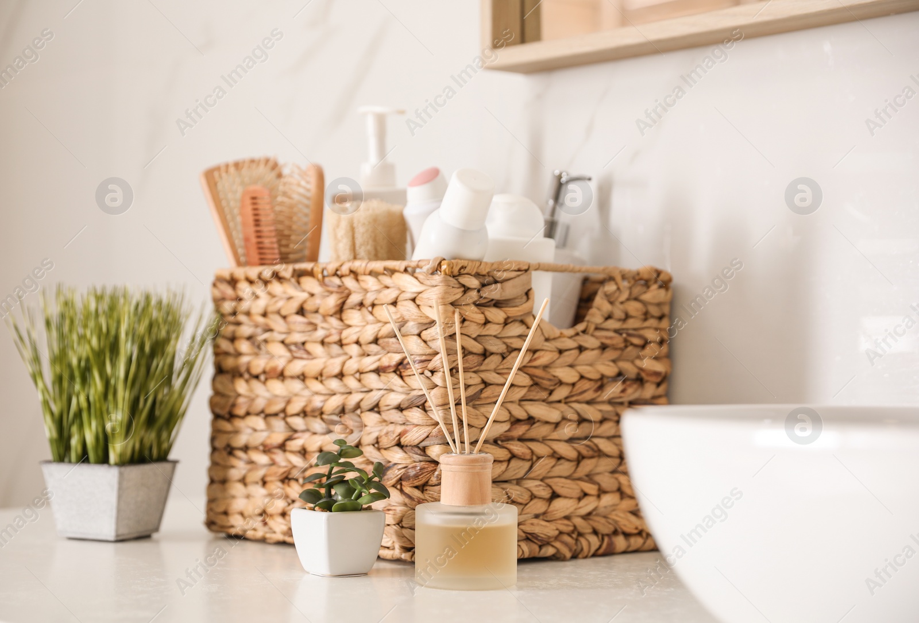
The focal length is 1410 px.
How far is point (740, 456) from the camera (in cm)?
84.1
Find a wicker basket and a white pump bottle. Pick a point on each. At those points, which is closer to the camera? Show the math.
Wicker basket: pixel (379, 406), depth ~ 108.8 cm
White pump bottle: pixel (377, 159), depth ~ 122.9 cm
Depths: 108.8 < 122.9
Answer: wicker basket
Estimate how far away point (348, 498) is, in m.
1.039
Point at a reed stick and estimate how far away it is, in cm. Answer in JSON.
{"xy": [510, 378], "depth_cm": 103.9}
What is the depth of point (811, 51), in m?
1.124
